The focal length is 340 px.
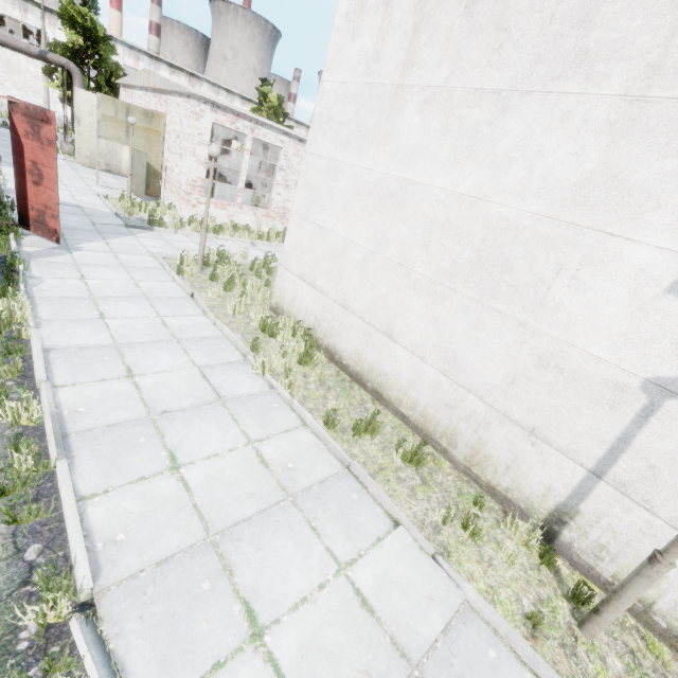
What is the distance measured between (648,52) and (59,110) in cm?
4928

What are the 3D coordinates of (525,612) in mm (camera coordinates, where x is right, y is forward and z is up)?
(2076, 3764, -3040)

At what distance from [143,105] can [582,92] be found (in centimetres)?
2218

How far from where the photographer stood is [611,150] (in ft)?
12.8

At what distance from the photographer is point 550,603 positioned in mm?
3953

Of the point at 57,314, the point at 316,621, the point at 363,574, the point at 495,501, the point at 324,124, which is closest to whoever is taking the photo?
the point at 316,621

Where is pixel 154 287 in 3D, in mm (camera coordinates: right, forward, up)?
(-4554, 8352, 1266)

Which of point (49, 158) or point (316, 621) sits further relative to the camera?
point (49, 158)

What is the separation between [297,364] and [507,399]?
397 cm

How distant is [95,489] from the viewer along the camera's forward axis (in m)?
3.58

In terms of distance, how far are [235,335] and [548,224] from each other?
599 cm

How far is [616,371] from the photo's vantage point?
403 cm

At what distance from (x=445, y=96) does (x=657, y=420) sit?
5.23m

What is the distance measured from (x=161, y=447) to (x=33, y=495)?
4.03ft

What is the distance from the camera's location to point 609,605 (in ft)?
11.6

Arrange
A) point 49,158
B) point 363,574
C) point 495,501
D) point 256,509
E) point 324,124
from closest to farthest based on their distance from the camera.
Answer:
point 363,574 < point 256,509 < point 495,501 < point 324,124 < point 49,158

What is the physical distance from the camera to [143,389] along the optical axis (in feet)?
16.8

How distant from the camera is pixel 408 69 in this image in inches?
222

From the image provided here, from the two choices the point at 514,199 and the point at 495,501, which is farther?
the point at 495,501

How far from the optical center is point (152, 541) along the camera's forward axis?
10.8 feet

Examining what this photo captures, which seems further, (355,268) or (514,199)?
(355,268)

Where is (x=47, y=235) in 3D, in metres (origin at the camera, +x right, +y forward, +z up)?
(-7.56, 8.78, 2.68)

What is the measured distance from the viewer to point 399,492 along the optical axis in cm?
479
